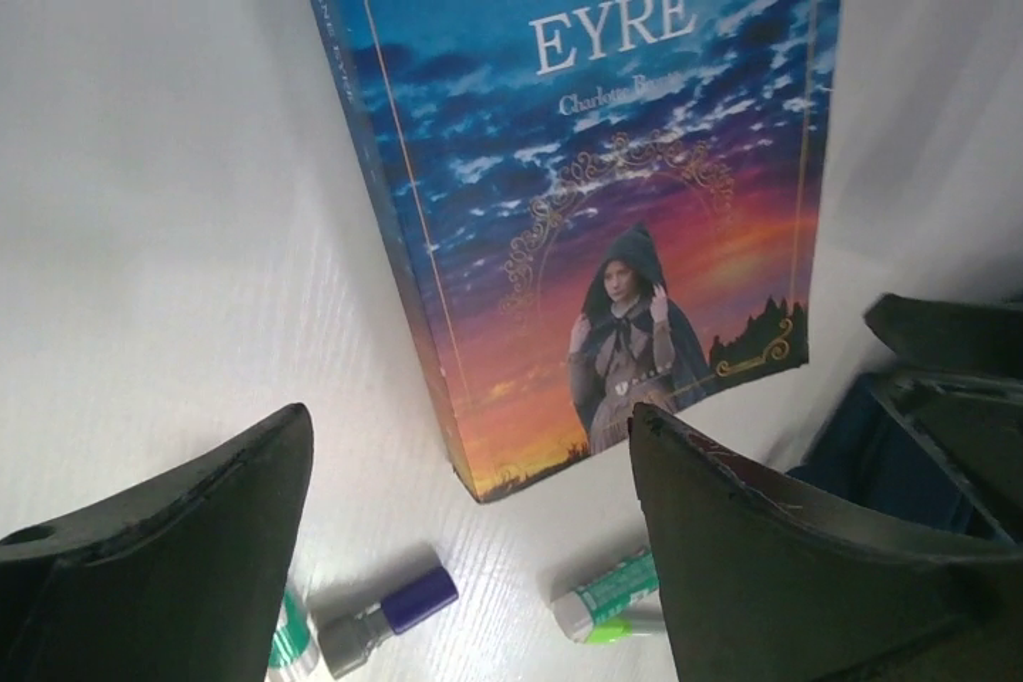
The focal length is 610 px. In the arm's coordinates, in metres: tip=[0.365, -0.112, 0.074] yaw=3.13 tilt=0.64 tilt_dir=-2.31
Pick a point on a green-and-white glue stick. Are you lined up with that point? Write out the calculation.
Green-and-white glue stick: pixel (596, 603)
Spot straight below the gripper: (389, 331)
Gap right in the picture: about 0.091 m
Gap up in the picture: about -0.155 m
Picture right, in the arm's axes = (cos(yaw), sin(yaw)) = (cos(3.13), sin(3.13)) = (-1.000, 0.012)
Picture up, in the arm's axes = (-sin(yaw), cos(yaw)) = (-0.012, -1.000)
Move = gap right * picture right + gap up * picture up = 0.091 * (-1.000, 0.012) + (-0.155) * (-0.012, -1.000) = (-0.089, 0.156) m
New position = tip + move = (0.365, -0.112) + (-0.089, 0.156) = (0.276, 0.044) m
Length of the move = sqrt((-0.089)^2 + 0.156^2) = 0.180 m
Lined up (within 0.02 m)? 0.180 >= 0.02, so no
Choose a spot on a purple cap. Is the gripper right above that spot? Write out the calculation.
Purple cap: pixel (421, 597)
Spot straight below the gripper: (389, 331)
Gap right in the picture: about 0.004 m
Gap up in the picture: about -0.114 m
Picture right, in the arm's axes = (cos(yaw), sin(yaw)) = (cos(3.13), sin(3.13)) = (-1.000, 0.012)
Picture up, in the arm's axes = (-sin(yaw), cos(yaw)) = (-0.012, -1.000)
Move = gap right * picture right + gap up * picture up = 0.004 * (-1.000, 0.012) + (-0.114) * (-0.012, -1.000) = (-0.003, 0.114) m
New position = tip + move = (0.365, -0.112) + (-0.003, 0.114) = (0.362, 0.002) m
Length of the move = sqrt((-0.003)^2 + 0.114^2) = 0.114 m
Lined up (within 0.02 m)? 0.114 >= 0.02, so no
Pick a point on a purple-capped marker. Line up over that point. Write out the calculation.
Purple-capped marker: pixel (354, 632)
Spot straight below the gripper: (389, 331)
Gap right in the picture: about -0.024 m
Gap up in the picture: about -0.119 m
Picture right, in the arm's axes = (cos(yaw), sin(yaw)) = (cos(3.13), sin(3.13)) = (-1.000, 0.012)
Picture up, in the arm's axes = (-sin(yaw), cos(yaw)) = (-0.012, -1.000)
Move = gap right * picture right + gap up * picture up = -0.024 * (-1.000, 0.012) + (-0.119) * (-0.012, -1.000) = (0.025, 0.119) m
New position = tip + move = (0.365, -0.112) + (0.025, 0.119) = (0.390, 0.007) m
Length of the move = sqrt(0.025^2 + 0.119^2) = 0.122 m
Lined up before moving (within 0.02 m)? 0.122 >= 0.02, so no
